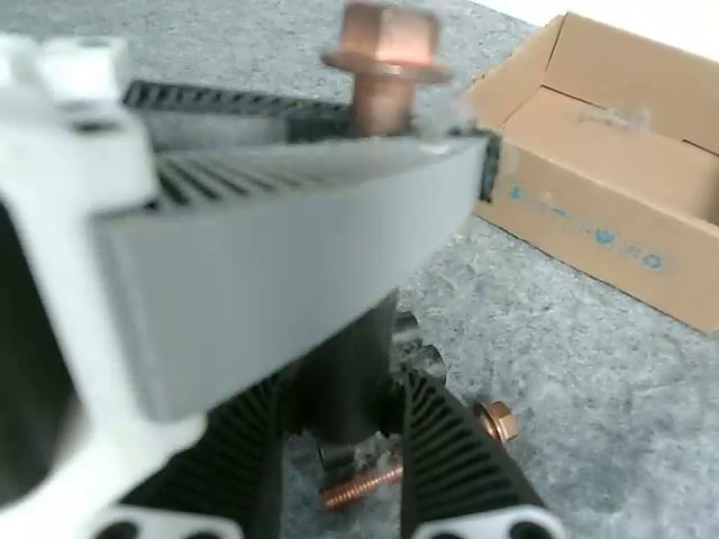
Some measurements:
Let me know the depth of the spot at (558, 66).
The spot at (558, 66) sits about 0.336 m away.
What is the direct line distance between the spot at (588, 176) and the spot at (684, 504)?
Somewhere around 0.127 m.
Tell me the distance from the viewpoint to the spot at (552, 177).
Depth: 0.222 m.
What's the camera's distance to the spot at (353, 58)?
About 0.076 m.
